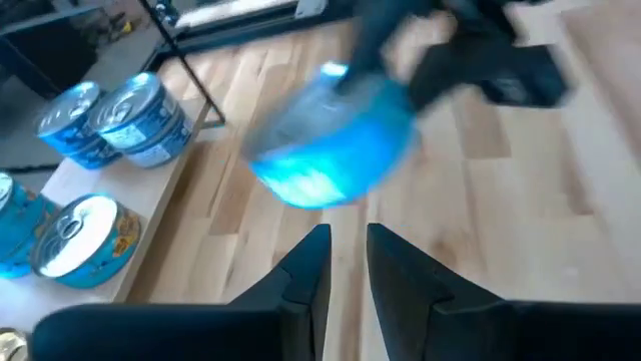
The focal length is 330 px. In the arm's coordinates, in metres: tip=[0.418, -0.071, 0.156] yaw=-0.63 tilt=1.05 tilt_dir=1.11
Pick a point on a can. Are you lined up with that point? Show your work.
Can: at (87, 242)
Going straight down, the gripper lands at: (403, 348)
Gap right in the picture ~ -0.251 m
Gap up in the picture ~ 0.082 m
Picture right, in the arm's axes = (cos(yaw), sin(yaw)) = (cos(-0.63), sin(-0.63)) = (0.808, -0.589)
Picture up, in the arm's axes = (-sin(yaw), cos(yaw)) = (0.589, 0.808)
Move = gap right * picture right + gap up * picture up = -0.251 * (0.808, -0.589) + 0.082 * (0.589, 0.808) = (-0.155, 0.214) m
New position = tip + move = (0.418, -0.071) + (-0.155, 0.214) = (0.263, 0.143) m
Length of the move = sqrt((-0.155)**2 + 0.214**2) = 0.264 m
Lined up (within 0.02 m)? 0.264 >= 0.02, so no
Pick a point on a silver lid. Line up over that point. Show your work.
Silver lid: at (72, 104)
Going straight down, the gripper lands at: (403, 348)
Gap right in the picture ~ -0.326 m
Gap up in the picture ~ 0.251 m
Picture right, in the arm's axes = (cos(yaw), sin(yaw)) = (cos(-0.63), sin(-0.63)) = (0.808, -0.589)
Picture up, in the arm's axes = (-sin(yaw), cos(yaw)) = (0.589, 0.808)
Move = gap right * picture right + gap up * picture up = -0.326 * (0.808, -0.589) + 0.251 * (0.589, 0.808) = (-0.116, 0.395) m
New position = tip + move = (0.418, -0.071) + (-0.116, 0.395) = (0.302, 0.324) m
Length of the move = sqrt((-0.116)**2 + 0.395**2) = 0.412 m
Lined up before moving (within 0.02 m)? 0.412 >= 0.02, so no
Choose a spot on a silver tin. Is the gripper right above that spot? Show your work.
Silver tin: at (65, 131)
Going straight down, the gripper lands at: (403, 348)
Gap right in the picture ~ -0.321 m
Gap up in the picture ~ 0.211 m
Picture right, in the arm's axes = (cos(yaw), sin(yaw)) = (cos(-0.63), sin(-0.63)) = (0.808, -0.589)
Picture up, in the arm's axes = (-sin(yaw), cos(yaw)) = (0.589, 0.808)
Move = gap right * picture right + gap up * picture up = -0.321 * (0.808, -0.589) + 0.211 * (0.589, 0.808) = (-0.135, 0.360) m
New position = tip + move = (0.418, -0.071) + (-0.135, 0.360) = (0.283, 0.289) m
Length of the move = sqrt((-0.135)**2 + 0.360**2) = 0.384 m
Lined up (within 0.02 m)? 0.384 >= 0.02, so no
